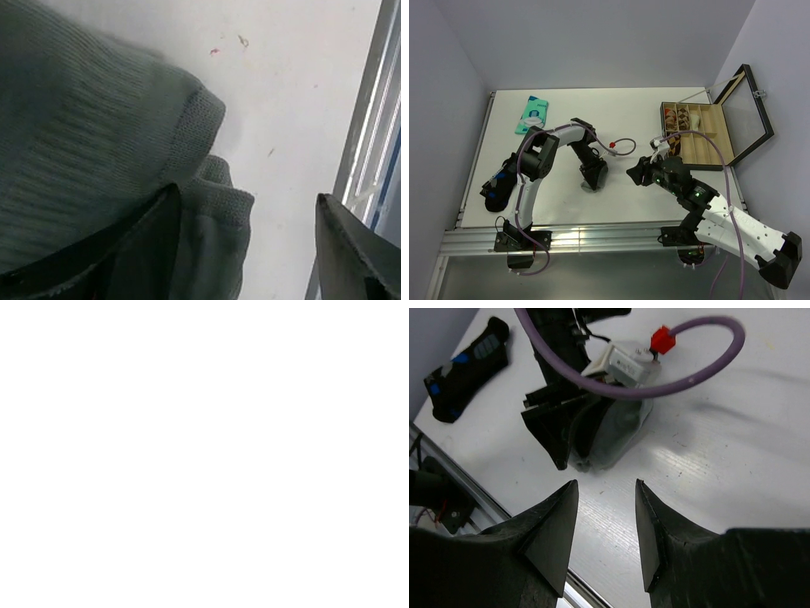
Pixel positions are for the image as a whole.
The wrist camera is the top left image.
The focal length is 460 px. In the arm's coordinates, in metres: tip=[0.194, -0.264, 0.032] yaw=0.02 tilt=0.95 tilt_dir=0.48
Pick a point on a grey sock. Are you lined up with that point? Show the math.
Grey sock: at (21, 144)
Where the gripper would land if it went straight down: (237, 196)
Gap right in the image: about -0.055 m
Gap up in the image: about 0.038 m
Image right, in the arm's axes = (cos(yaw), sin(yaw)) = (cos(0.02), sin(0.02)) = (1.000, 0.020)
Image up, in the arm's axes = (-sin(yaw), cos(yaw)) = (-0.020, 1.000)
Move = gap right * image right + gap up * image up = -0.055 * (1.000, 0.020) + 0.038 * (-0.020, 1.000) = (-0.056, 0.037) m
Target = tip + move = (0.194, -0.264) + (-0.056, 0.037) = (0.138, -0.227) m
Length of the move = sqrt((-0.056)^2 + 0.037^2) = 0.067 m
Lined up (within 0.02 m)? 0.067 >= 0.02, so no
